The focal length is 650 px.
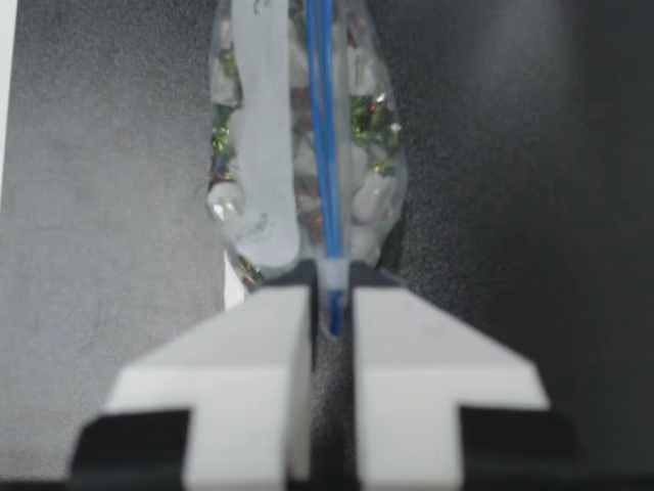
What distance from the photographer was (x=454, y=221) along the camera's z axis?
30.5 cm

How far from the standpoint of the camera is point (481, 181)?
12.17 inches

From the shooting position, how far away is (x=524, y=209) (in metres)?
0.31

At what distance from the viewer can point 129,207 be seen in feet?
0.97

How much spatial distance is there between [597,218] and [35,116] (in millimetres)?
267

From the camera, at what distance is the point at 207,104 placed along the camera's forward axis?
1.002 feet

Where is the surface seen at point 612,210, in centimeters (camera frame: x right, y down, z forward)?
(13.8, -2.1, 31.1)

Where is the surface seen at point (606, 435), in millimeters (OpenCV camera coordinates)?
(127, 81, 292)

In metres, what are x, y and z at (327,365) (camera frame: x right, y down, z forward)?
(0.002, 0.049, 0.287)

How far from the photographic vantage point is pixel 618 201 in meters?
0.31

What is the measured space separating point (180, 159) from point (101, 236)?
0.05m

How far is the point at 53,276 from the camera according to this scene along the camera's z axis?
11.30 inches

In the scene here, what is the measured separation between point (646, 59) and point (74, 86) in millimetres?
280

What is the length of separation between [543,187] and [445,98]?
0.208 ft

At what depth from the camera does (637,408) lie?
296 millimetres

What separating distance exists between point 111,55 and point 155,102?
31 millimetres

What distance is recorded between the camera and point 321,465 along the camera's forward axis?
28.0 centimetres

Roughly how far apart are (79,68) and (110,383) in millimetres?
147
